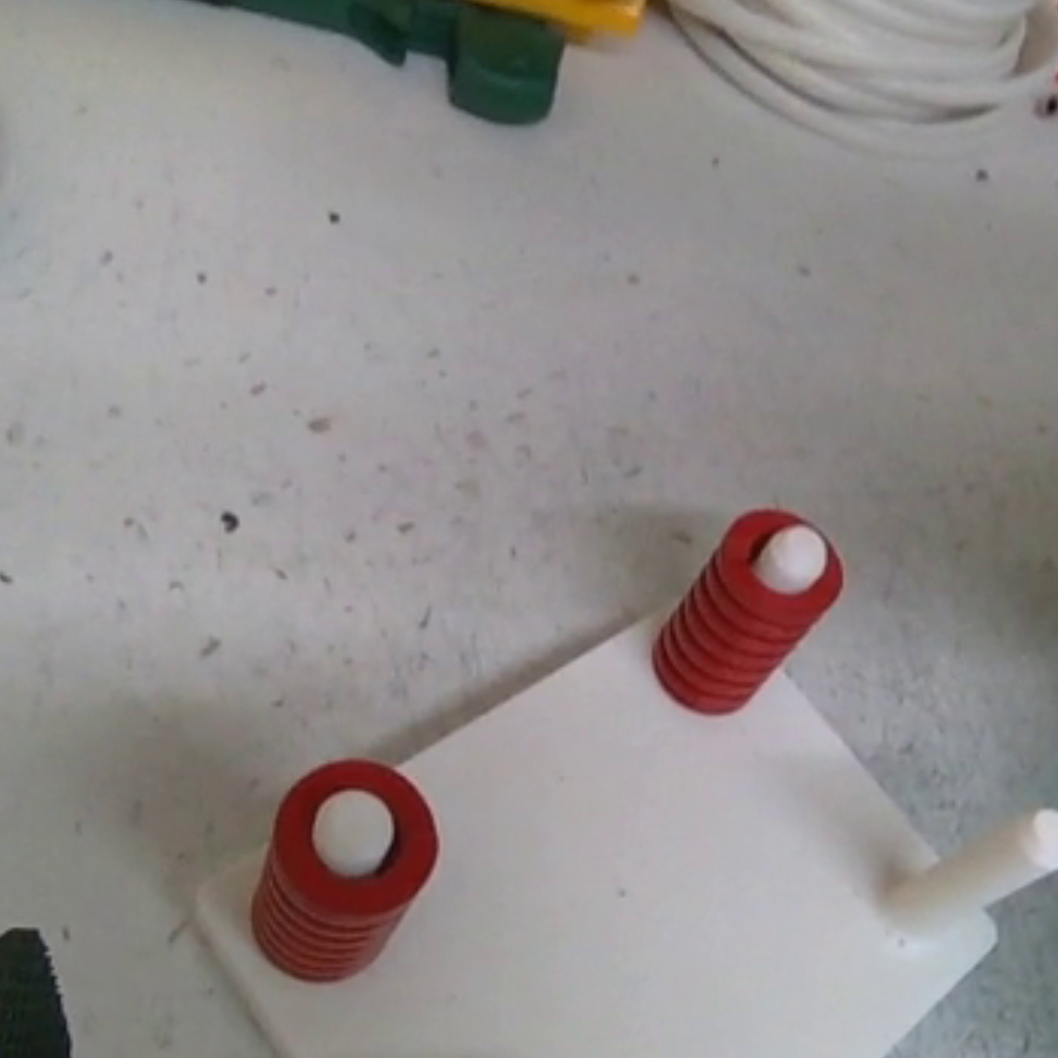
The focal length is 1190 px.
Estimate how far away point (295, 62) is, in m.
0.416
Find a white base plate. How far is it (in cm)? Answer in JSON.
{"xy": [641, 977], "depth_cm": 26.9}
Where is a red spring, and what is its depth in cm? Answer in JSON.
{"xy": [325, 923], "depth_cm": 21.0}
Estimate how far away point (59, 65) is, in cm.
38.2
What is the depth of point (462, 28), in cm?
41.4
